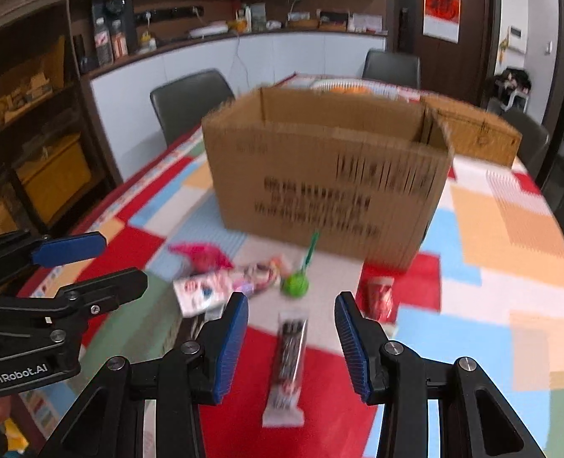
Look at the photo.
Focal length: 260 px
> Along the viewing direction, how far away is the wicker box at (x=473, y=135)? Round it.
43 centimeters
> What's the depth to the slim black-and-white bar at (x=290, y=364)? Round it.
19 centimeters
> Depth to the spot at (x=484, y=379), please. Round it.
5 centimeters
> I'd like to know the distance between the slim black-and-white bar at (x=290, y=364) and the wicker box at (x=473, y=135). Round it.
57 centimeters
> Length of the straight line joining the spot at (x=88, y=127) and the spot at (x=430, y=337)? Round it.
128 centimeters
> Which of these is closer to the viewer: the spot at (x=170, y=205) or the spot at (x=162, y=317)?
The spot at (x=162, y=317)
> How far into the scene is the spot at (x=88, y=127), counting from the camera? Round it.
82 centimeters
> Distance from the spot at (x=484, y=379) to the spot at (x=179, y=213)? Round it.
39 centimeters
